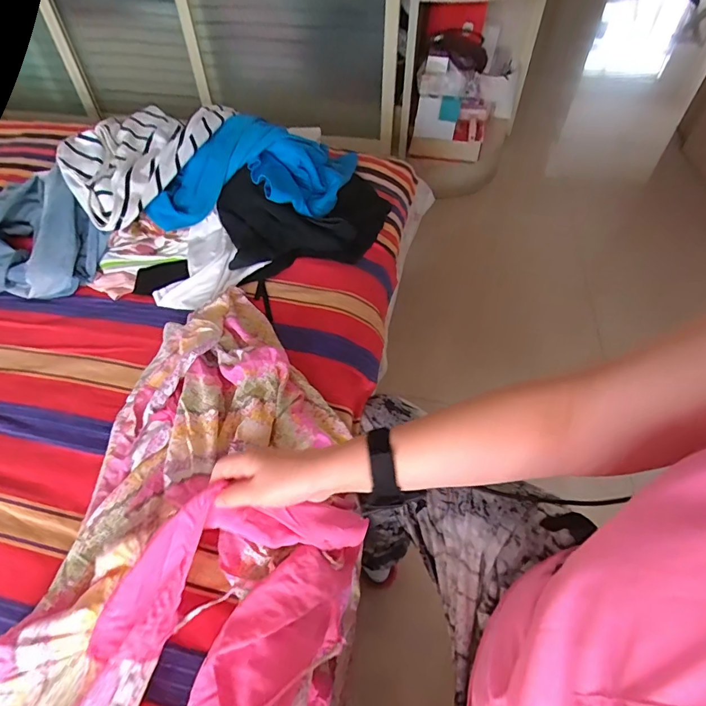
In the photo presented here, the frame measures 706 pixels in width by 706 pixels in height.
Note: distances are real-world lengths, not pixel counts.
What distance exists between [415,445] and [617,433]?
0.160 meters

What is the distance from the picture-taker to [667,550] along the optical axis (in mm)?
200

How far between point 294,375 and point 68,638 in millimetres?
369

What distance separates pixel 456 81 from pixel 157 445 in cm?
181.3

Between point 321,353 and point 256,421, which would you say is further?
point 321,353

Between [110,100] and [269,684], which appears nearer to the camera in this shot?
[269,684]

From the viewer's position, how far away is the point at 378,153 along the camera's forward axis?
1.775m

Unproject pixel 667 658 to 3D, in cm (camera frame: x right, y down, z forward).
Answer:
(13.2, 12.8, 18.6)

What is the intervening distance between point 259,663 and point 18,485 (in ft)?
1.246

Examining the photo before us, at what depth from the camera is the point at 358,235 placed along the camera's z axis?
0.829 meters

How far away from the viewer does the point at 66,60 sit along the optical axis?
173.9 centimetres

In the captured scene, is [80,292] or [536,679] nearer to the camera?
[536,679]

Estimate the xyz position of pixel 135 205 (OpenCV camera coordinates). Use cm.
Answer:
(-37.5, -25.4, 76.7)

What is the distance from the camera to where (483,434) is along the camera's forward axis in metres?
0.388

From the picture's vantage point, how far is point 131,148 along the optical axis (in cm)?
84.3

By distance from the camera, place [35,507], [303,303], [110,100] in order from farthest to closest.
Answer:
1. [110,100]
2. [303,303]
3. [35,507]

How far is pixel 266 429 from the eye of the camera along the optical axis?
57.3cm

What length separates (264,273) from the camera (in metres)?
0.811

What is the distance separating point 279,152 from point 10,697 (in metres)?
0.839

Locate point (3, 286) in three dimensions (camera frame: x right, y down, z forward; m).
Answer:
(-0.583, -0.110, 0.740)

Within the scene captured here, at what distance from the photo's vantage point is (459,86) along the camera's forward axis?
1.817m

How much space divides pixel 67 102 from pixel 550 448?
89.99 inches

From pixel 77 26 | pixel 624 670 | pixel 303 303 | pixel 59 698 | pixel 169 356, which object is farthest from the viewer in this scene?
pixel 77 26
